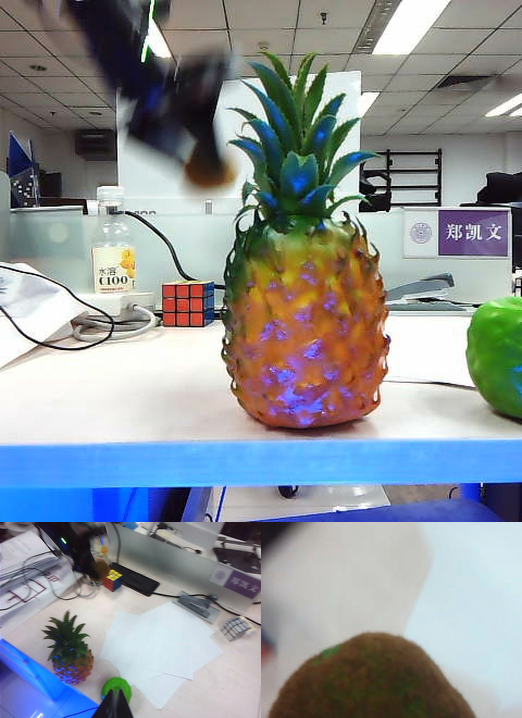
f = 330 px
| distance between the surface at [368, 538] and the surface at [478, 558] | 10.7 centimetres |
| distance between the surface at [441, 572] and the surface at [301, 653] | 14.8 centimetres |
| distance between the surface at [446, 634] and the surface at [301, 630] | 13.2 centimetres |
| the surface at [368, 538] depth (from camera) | 31.5 centimetres |
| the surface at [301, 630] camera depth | 30.4 centimetres |
